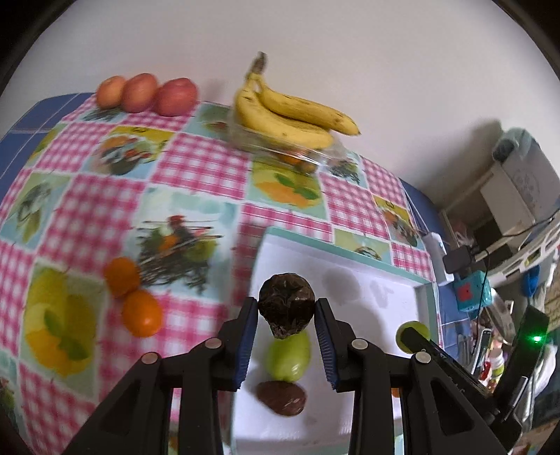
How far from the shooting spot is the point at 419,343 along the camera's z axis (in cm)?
16.0

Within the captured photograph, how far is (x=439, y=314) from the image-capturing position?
319mm

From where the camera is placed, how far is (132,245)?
18.1cm

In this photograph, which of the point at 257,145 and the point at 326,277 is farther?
the point at 257,145

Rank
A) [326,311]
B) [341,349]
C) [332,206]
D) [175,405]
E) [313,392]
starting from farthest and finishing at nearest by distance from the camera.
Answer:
[332,206]
[313,392]
[175,405]
[326,311]
[341,349]

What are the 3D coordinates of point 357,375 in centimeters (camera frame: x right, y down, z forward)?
(2.5, 4.4, 6.0)

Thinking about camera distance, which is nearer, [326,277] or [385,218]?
[326,277]

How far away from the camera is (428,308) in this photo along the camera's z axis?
0.926 feet

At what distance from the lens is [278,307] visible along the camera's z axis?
10.5cm

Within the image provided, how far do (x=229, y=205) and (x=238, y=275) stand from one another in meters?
0.084

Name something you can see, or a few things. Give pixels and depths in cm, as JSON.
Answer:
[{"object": "dark wrinkled fruit", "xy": [286, 305], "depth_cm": 10.5}]

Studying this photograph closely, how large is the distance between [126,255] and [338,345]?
206 mm

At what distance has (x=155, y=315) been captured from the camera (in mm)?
142

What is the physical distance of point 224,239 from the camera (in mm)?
226

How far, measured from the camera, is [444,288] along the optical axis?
1.186ft

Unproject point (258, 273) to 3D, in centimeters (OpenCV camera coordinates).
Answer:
(-2.6, 2.8, 21.9)

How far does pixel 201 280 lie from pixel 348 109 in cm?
41.8

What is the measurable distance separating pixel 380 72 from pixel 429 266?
0.398 metres
